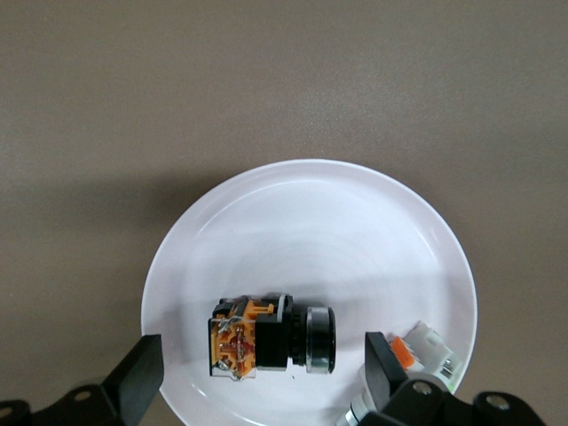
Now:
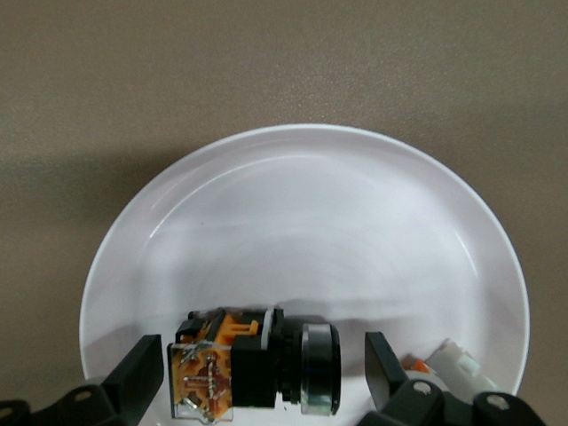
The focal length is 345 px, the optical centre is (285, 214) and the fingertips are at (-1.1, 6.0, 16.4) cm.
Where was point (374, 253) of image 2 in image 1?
[361, 253]
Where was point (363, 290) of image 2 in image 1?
[353, 281]
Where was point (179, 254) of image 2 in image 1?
[214, 254]
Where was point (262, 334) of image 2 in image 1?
[278, 312]
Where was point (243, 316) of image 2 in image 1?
[262, 301]
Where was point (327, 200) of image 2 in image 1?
[326, 213]
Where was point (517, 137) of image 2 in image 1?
[467, 166]
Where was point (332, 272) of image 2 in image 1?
[329, 267]
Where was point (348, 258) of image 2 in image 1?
[342, 257]
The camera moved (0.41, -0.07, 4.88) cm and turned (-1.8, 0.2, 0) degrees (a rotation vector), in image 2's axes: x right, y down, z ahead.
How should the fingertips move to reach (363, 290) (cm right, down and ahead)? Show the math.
Match in image 1: (353, 281)
Lens distortion: small
Without the rotation = (353, 281) rotated by (1.8, -0.2, 0) degrees = (351, 270)
Parallax in y = 270 - 290 = -20 px
Pixels from centre = 270 - 214 = 56 px
Depth = (focal length · move down - pixels from centre · move ahead) / parallax = (345 · (-0.07) - 56 · 4.88) / (-20) = (-24.15 - 273.28) / (-20) = -297.43 / (-20) = 14.9 cm
Right of the camera = (x - centre x) · depth / focal length = (363 - 285) · 14.9 / 345 = 3.4 cm
Down from the camera = (y - centre y) · depth / focal length = (290 - 214) · 14.9 / 345 = 3.3 cm
From the fingertips = (right, down, depth) - fingertips = (3.4, 3.3, 14.9) - (-1.1, 6.0, 16.4) = (4.5, -2.7, -1.5) cm
Between the fingers? no
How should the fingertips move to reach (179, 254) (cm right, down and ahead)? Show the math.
Match in image 1: (214, 254)
Lens distortion: small
Without the rotation = (214, 254) rotated by (1.8, -0.2, 0) degrees = (213, 243)
Parallax in x = 213 - 179 = 34 px
Pixels from centre = 213 - 285 = -72 px
Depth = (focal length · move right - pixels from centre · move ahead) / parallax = (345 · 0.41 - (-72) · 4.88) / 34 = (141.45 - (-351.36)) / 34 = 492.81 / 34 = 14.5 cm
Right of the camera = (x - centre x) · depth / focal length = (179 - 285) · 14.5 / 345 = -4.5 cm
Down from the camera = (y - centre y) · depth / focal length = (254 - 214) · 14.5 / 345 = 1.7 cm
From the fingertips = (right, down, depth) - fingertips = (-4.5, 1.7, 14.5) - (-1.1, 6.0, 16.4) = (-3.4, -4.3, -1.9) cm
Between the fingers? no
